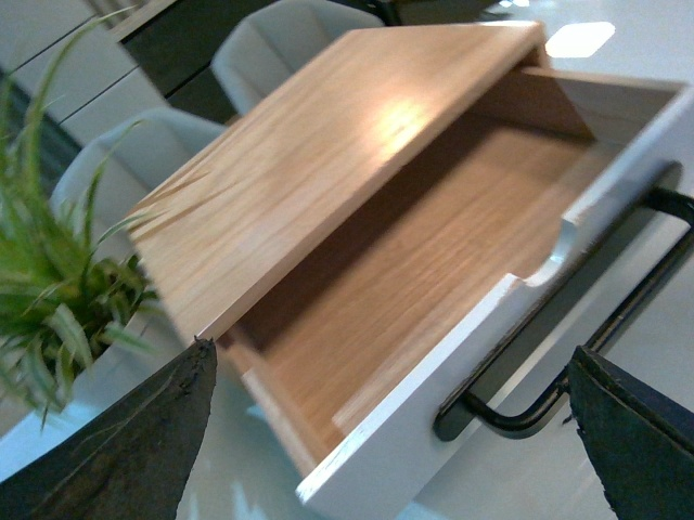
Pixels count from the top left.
> Is the potted plant less than 30 centimetres from where the fingers end? Return a boolean.
False
